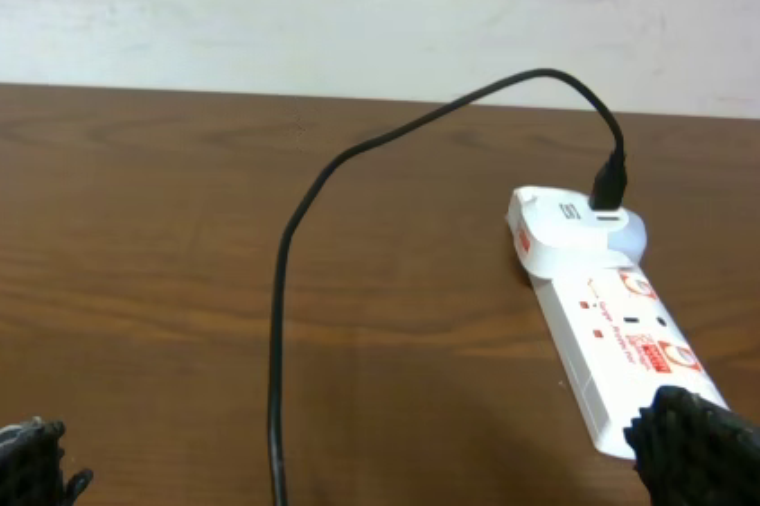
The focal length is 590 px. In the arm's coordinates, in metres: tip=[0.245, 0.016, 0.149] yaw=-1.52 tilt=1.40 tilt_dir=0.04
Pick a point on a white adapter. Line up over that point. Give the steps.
White adapter: pixel (620, 343)
Where the gripper would land: below the image
Offset right in the image ~ 0.146 m
Offset up in the image ~ 0.150 m
Image right, in the arm's axes = (cos(yaw), sin(yaw)) = (cos(-1.52), sin(-1.52)) = (0.051, -0.999)
Image up, in the arm's axes = (-sin(yaw), cos(yaw)) = (0.999, 0.051)
Move = offset right * image right + offset up * image up = 0.146 * (0.051, -0.999) + 0.150 * (0.999, 0.051) = (0.157, -0.138) m
Goal = tip + move = (0.245, 0.016) + (0.157, -0.138) = (0.402, -0.122) m
Length of the move = sqrt(0.157**2 + (-0.138)**2) = 0.209 m
Lined up to begin with (within 0.02 m)? 0.209 >= 0.02, so no
